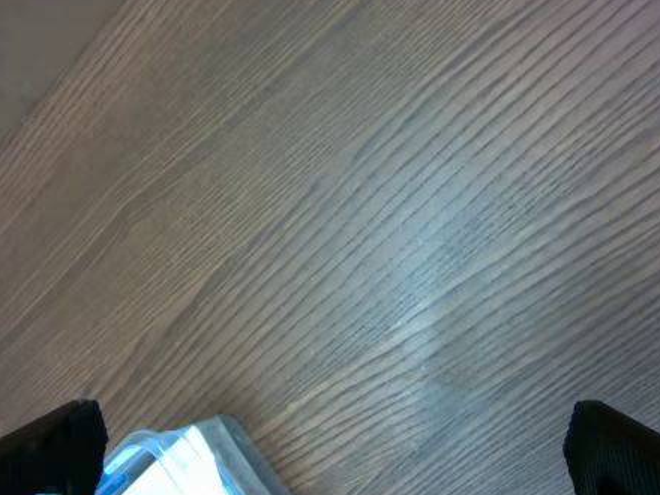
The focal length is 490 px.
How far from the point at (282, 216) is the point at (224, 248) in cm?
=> 5.6
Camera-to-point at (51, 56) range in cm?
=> 43.5
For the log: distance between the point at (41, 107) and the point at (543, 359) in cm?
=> 48.6
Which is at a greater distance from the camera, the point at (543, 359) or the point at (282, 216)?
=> point at (282, 216)
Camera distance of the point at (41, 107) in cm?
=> 46.3
